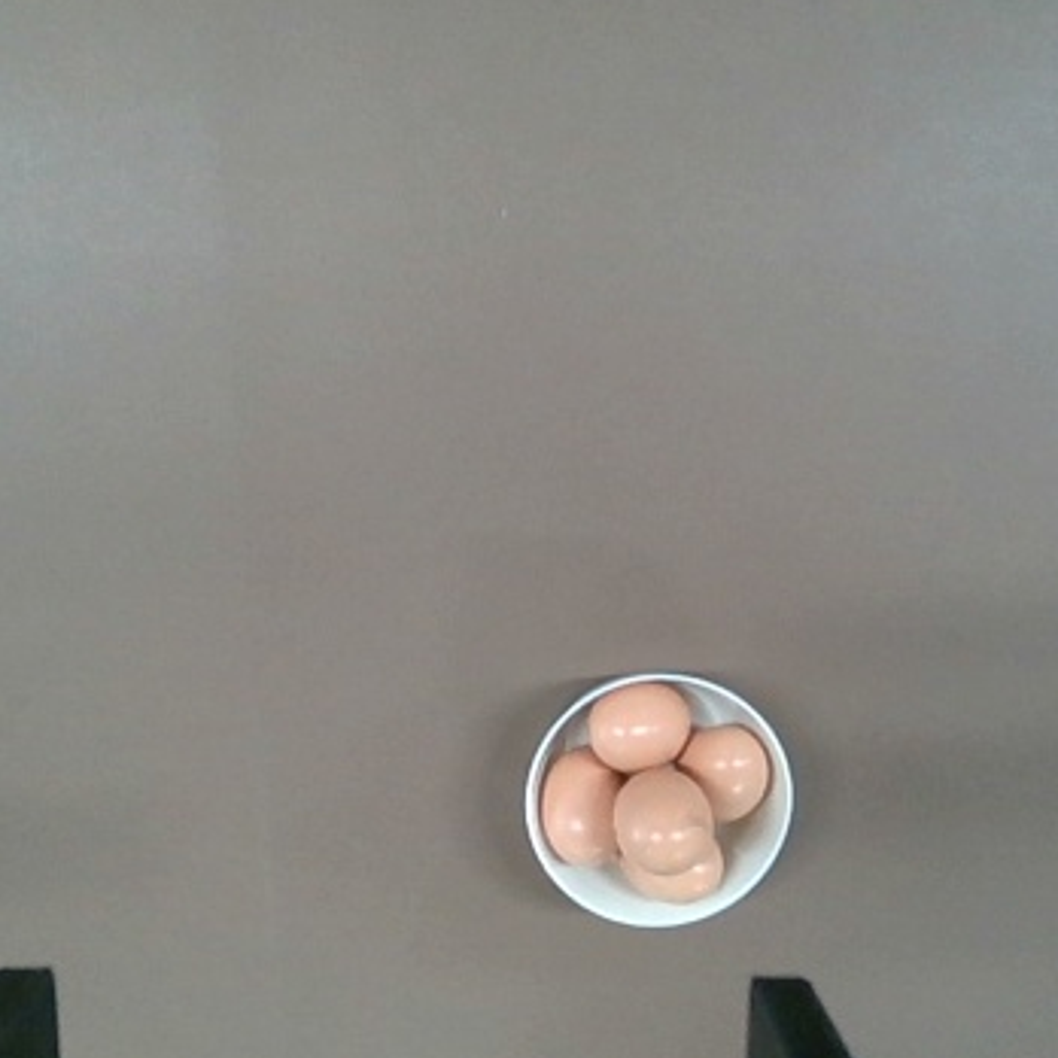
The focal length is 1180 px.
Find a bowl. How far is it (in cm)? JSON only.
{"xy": [600, 889], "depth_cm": 53.5}
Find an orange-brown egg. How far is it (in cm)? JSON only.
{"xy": [582, 788], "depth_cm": 52.4}
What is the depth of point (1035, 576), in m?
0.553
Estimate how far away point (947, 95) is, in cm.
51.5
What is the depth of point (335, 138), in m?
0.519
